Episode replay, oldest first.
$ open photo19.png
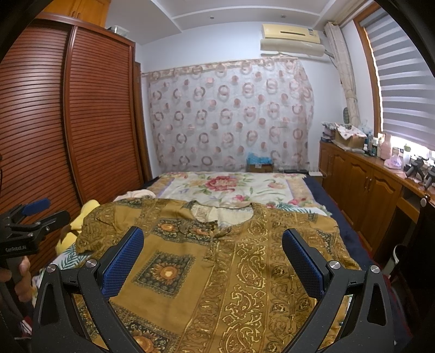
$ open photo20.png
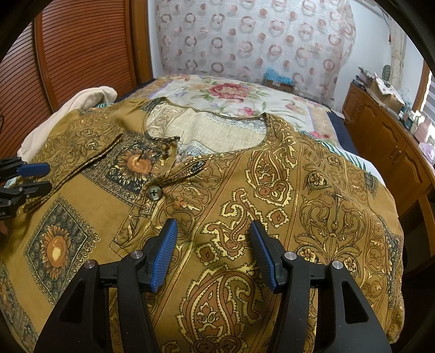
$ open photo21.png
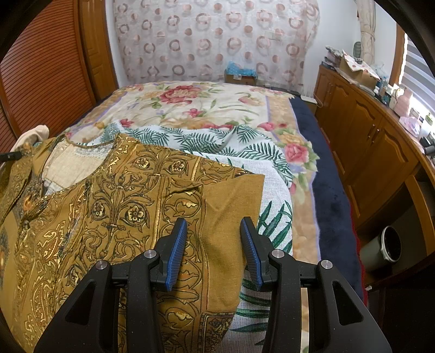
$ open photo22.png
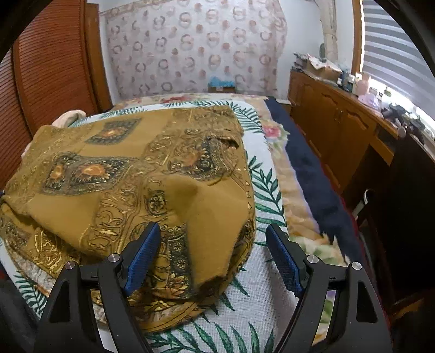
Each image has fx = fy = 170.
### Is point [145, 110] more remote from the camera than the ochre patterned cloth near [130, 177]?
yes

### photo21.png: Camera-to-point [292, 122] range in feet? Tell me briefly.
Roughly 2.4 feet from the viewpoint.

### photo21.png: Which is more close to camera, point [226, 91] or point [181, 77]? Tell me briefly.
Point [226, 91] is closest.

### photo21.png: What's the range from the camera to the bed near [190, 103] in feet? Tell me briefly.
It's roughly 2.8 feet from the lens.

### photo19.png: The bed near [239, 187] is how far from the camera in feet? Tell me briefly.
I'd estimate 4.3 feet.

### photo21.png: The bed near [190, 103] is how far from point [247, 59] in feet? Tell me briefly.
~3.7 feet

